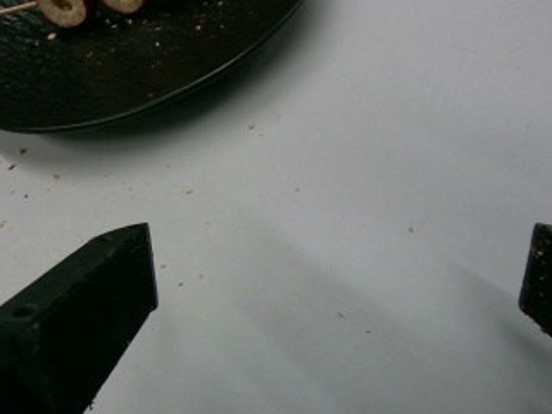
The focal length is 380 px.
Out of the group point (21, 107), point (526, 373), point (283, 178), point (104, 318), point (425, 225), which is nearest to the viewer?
point (104, 318)

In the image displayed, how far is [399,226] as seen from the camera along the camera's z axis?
0.12 meters

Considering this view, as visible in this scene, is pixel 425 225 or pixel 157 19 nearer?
pixel 425 225

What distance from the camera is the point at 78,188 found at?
17.1cm

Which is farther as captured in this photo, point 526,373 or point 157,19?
point 157,19

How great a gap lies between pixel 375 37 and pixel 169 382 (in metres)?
0.17

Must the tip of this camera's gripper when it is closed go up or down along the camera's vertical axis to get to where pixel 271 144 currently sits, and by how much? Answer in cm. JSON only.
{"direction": "up", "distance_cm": 3.3}

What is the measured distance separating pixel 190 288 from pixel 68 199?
0.256 ft

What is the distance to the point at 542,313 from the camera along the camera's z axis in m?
0.08

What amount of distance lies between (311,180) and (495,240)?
6.7 centimetres

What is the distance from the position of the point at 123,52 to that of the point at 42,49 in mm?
56

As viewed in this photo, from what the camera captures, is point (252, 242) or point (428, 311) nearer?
point (428, 311)

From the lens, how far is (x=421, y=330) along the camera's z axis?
0.11 metres

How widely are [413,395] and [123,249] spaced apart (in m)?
0.08

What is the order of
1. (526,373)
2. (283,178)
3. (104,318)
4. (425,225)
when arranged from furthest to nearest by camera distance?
(283,178) > (425,225) > (526,373) > (104,318)

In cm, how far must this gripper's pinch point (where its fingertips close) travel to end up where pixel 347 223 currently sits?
2.0

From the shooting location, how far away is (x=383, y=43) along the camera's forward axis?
0.18 m

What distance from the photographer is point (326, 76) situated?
17.3 centimetres

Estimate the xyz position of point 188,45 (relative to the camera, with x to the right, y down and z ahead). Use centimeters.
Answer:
(-4.4, -8.2, 19.2)

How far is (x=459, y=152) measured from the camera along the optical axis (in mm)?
134

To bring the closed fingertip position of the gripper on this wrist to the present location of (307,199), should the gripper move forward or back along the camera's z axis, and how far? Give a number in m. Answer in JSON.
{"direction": "forward", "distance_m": 0.028}

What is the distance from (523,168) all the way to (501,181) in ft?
0.03

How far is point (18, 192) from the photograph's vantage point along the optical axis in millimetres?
179

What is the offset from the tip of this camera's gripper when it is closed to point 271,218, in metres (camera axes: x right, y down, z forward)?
(-0.018, -0.002, 0.027)

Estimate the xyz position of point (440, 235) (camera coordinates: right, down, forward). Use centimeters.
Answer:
(5.4, 0.9, 11.9)

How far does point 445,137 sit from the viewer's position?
139 millimetres

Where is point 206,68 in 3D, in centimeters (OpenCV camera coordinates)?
(-2.9, -5.9, 16.2)
